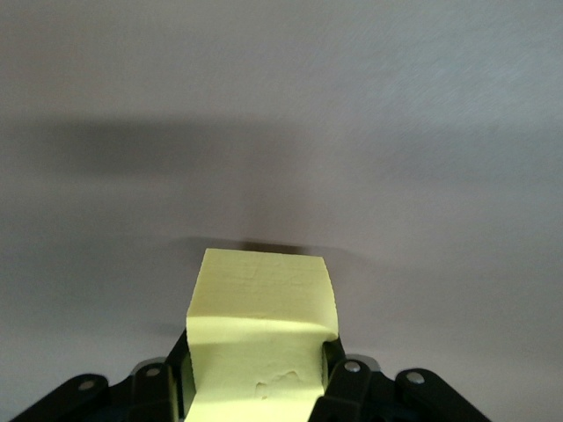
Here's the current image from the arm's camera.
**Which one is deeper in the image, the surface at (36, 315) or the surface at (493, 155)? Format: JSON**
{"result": "surface at (36, 315)"}

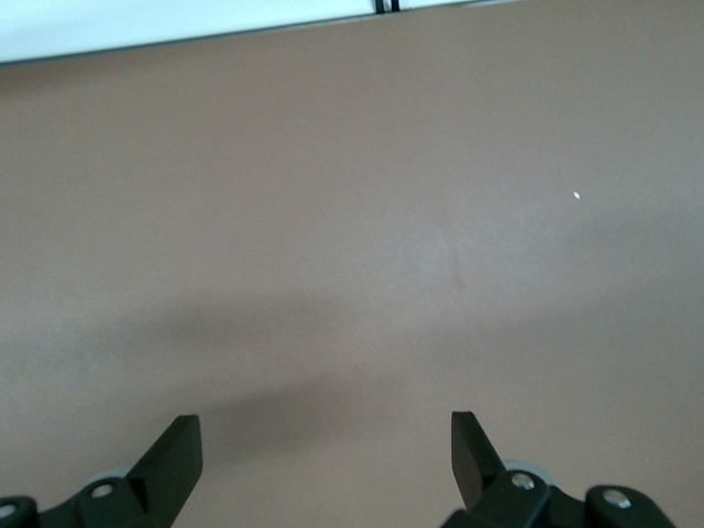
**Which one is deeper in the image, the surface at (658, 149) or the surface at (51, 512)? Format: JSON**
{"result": "surface at (658, 149)"}

